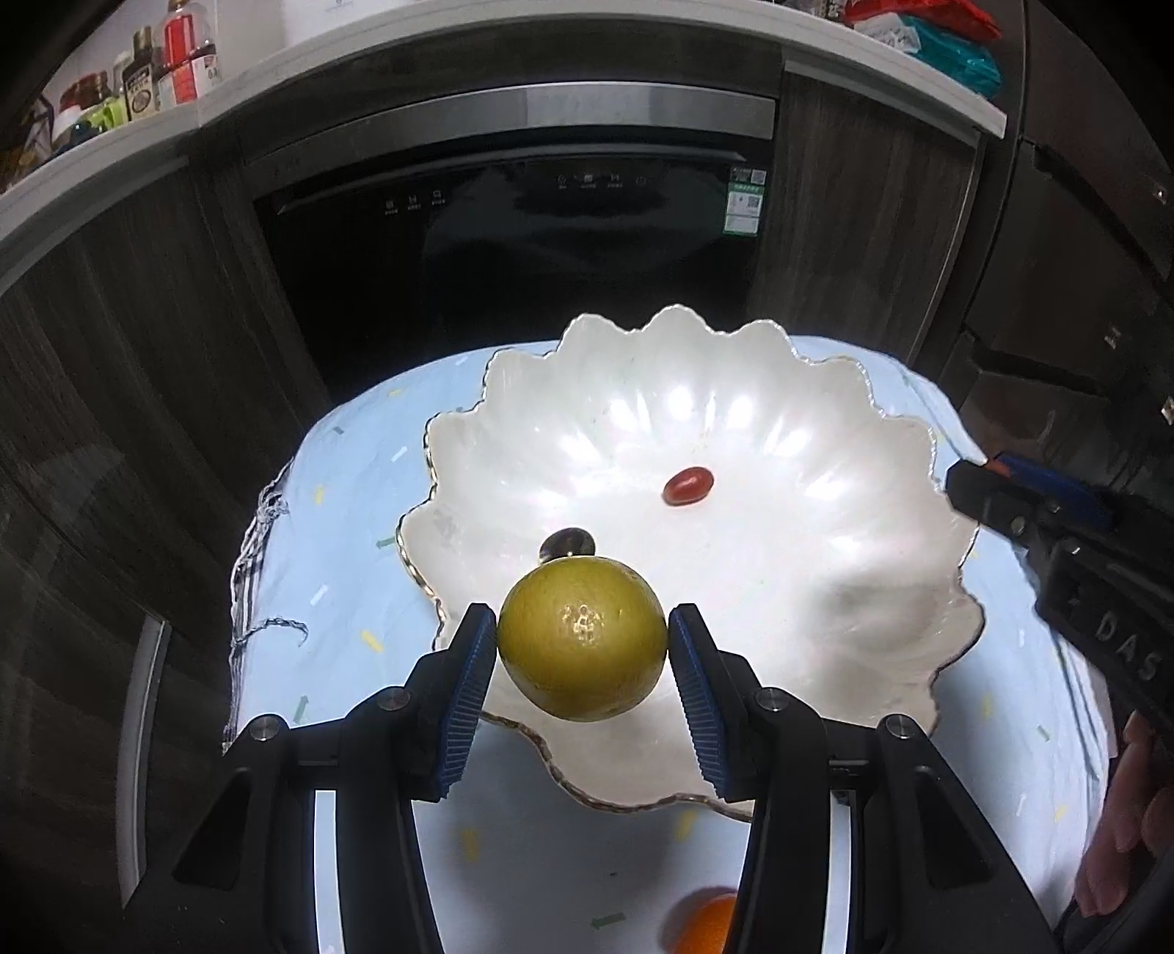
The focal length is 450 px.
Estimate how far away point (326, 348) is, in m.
0.51
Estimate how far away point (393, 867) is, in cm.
3.8
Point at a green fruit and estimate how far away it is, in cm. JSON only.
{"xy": [580, 624], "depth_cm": 9.9}
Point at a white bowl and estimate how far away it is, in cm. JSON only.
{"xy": [825, 548], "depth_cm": 22.7}
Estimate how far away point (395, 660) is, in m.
0.20
